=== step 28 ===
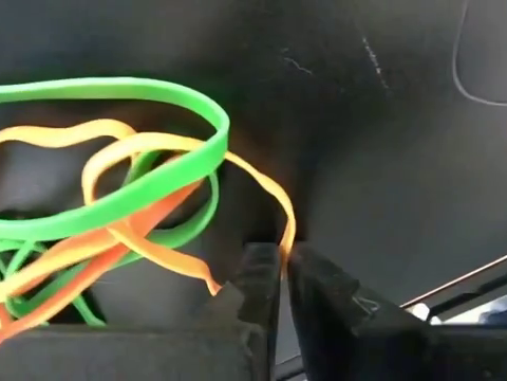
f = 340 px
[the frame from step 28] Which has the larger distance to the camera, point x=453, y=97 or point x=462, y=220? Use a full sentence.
As for point x=453, y=97 and point x=462, y=220, the farther away is point x=462, y=220.
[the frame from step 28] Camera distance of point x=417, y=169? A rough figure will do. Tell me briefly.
The depth of point x=417, y=169 is 86 mm.
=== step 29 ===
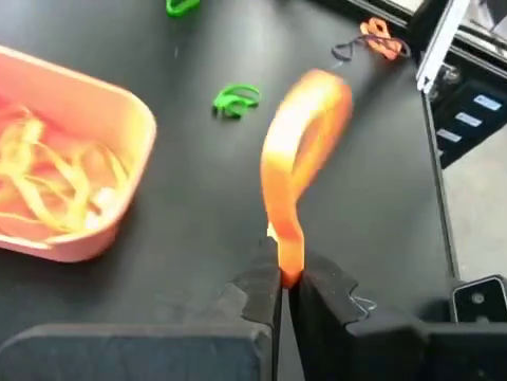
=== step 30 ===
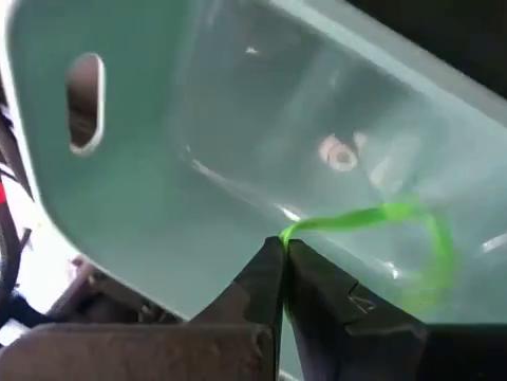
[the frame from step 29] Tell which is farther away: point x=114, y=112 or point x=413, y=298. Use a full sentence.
Given point x=114, y=112 and point x=413, y=298, the farther one from the lens is point x=413, y=298.
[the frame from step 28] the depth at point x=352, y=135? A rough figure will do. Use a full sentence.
Seen from the camera, point x=352, y=135 lies at a depth of 81 mm.
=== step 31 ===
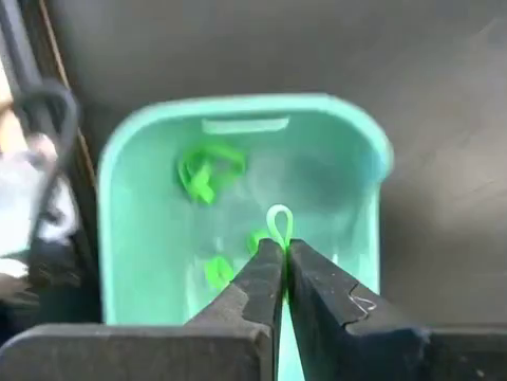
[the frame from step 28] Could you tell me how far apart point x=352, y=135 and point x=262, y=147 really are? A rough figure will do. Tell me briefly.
Point x=352, y=135 and point x=262, y=147 sit about 21 mm from each other.
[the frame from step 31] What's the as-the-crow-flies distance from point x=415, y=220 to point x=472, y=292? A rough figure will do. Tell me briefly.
The straight-line distance between point x=415, y=220 and point x=472, y=292 is 43 mm.
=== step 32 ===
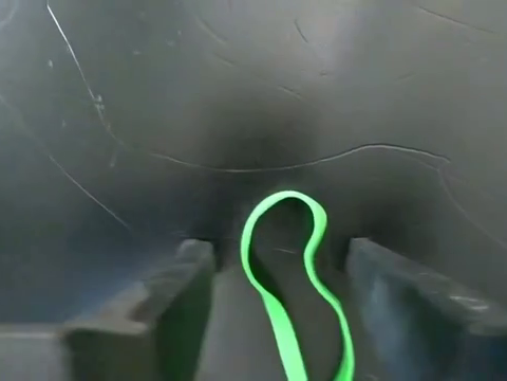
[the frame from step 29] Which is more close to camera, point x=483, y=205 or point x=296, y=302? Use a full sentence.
Weighing point x=483, y=205 against point x=296, y=302 for camera distance, the nearer is point x=296, y=302.
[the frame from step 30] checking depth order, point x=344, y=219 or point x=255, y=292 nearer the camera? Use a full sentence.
Point x=344, y=219 and point x=255, y=292 differ in depth, and the closer of them is point x=255, y=292.
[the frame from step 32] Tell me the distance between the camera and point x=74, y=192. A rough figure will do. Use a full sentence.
The estimated depth of point x=74, y=192 from the camera is 96 mm.
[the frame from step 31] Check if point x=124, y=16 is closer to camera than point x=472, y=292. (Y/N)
N.
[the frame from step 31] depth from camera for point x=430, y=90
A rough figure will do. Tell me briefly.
The distance between the lens and point x=430, y=90 is 159 mm.
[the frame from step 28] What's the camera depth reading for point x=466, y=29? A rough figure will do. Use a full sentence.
From where the picture was taken, point x=466, y=29 is about 66 mm away.
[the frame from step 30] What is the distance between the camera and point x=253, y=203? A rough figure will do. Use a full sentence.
Seen from the camera, point x=253, y=203 lies at a depth of 166 mm.
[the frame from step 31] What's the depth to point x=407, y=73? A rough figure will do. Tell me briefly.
The distance from the camera to point x=407, y=73 is 160 mm.
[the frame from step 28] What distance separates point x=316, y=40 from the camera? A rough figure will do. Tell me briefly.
Point x=316, y=40 has a depth from the camera of 68 mm.
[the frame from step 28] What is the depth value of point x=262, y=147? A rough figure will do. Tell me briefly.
The camera is separated from point x=262, y=147 by 83 mm.
